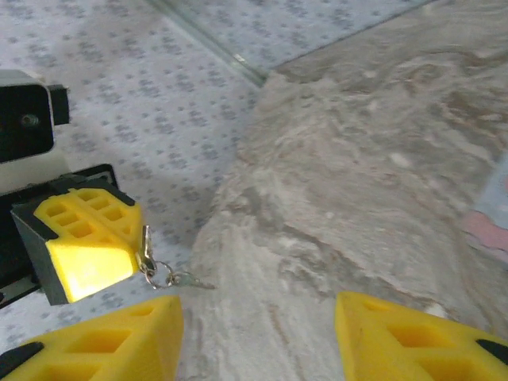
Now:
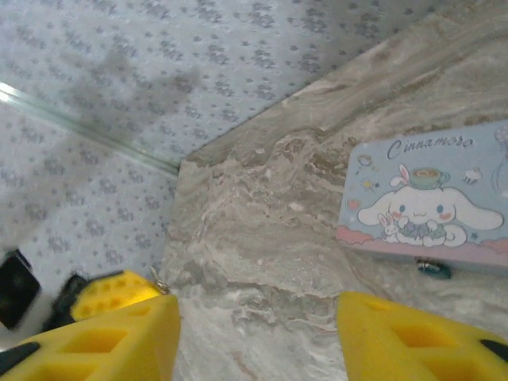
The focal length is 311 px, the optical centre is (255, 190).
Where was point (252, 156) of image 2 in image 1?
[357, 80]
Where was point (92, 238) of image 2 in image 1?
[159, 135]
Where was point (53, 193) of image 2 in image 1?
[129, 78]
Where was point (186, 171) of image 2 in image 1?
[271, 84]
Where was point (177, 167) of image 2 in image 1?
[263, 77]
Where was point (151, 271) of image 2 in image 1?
[212, 185]
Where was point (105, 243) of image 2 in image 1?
[172, 144]
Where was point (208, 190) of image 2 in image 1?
[291, 111]
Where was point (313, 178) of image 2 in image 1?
[439, 126]
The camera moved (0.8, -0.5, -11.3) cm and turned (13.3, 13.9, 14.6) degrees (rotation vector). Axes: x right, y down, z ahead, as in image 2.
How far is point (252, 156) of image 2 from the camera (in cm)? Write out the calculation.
Same point in image 1: (357, 80)
Lens distortion: small
With the camera's turn undone = (357, 80) rotated by (-13.3, -13.9, -14.6) degrees = (256, 148)
Shift in y = 148 - 156 = -8 px, too small to triangulate
Depth ≈ 66.3 cm
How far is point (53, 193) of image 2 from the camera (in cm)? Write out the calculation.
Same point in image 1: (129, 78)
Lens distortion: small
With the camera's turn undone = (129, 78) rotated by (-13.3, -13.9, -14.6) degrees = (20, 192)
Shift in x = 20 - 53 = -33 px
Pixels from centre = 20 - 255 = -235 px
Depth = (focal length * move right - pixels from centre * move ahead) / shift = (311 * 0.8 - (-235) * (-11.3)) / (-33) = (248.8 - 2655.5) / (-33) = -2406.7 / (-33) = 72.9 cm
